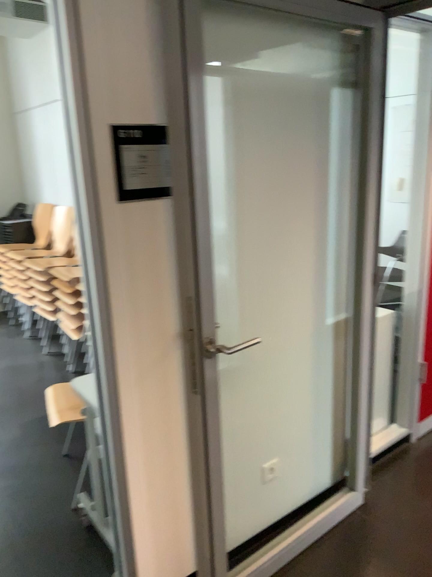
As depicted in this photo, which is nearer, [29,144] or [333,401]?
[333,401]

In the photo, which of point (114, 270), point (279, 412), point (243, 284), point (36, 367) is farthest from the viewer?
point (36, 367)

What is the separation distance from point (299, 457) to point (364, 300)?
0.77 meters

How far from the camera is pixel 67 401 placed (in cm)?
237

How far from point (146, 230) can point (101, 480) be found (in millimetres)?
1353

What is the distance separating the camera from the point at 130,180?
1388 mm

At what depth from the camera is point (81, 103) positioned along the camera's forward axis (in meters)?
1.30

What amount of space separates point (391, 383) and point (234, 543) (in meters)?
1.29

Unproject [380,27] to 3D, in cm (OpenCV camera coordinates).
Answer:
(60, -93, 175)

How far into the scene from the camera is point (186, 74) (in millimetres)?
1354

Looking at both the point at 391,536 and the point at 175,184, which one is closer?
the point at 175,184

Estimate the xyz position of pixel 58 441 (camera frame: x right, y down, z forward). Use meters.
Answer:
(-0.94, 0.96, 2.89)

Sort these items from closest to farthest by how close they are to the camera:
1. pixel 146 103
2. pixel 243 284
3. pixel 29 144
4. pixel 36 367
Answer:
pixel 146 103, pixel 243 284, pixel 36 367, pixel 29 144

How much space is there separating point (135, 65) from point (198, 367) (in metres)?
0.92

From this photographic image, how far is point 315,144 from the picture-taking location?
1.85 meters

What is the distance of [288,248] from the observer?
74.0 inches

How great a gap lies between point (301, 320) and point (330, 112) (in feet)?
2.72

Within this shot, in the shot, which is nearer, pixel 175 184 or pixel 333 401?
pixel 175 184

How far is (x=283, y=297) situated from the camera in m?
1.92

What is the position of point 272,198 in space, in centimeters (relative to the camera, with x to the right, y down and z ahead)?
(21, -31, 177)

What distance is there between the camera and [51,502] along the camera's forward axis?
2375 mm

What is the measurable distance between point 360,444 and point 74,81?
1.87 metres

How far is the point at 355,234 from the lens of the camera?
2.05 m
